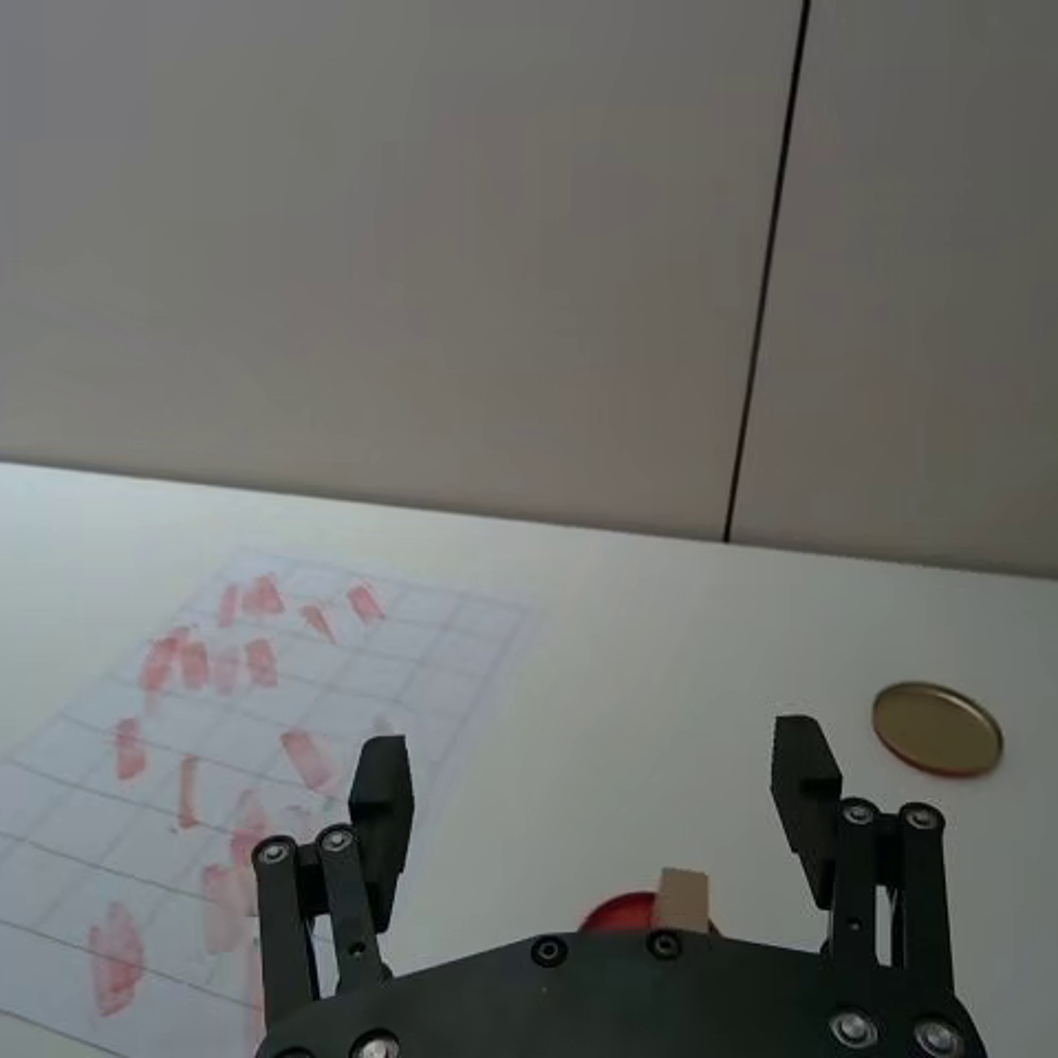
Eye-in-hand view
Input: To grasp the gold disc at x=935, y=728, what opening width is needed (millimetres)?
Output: 69
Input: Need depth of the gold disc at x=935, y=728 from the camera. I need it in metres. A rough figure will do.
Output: 0.47
